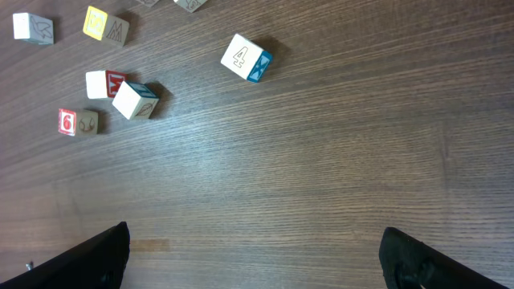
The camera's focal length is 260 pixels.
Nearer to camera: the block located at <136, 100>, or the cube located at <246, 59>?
cube
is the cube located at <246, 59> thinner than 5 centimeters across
Yes
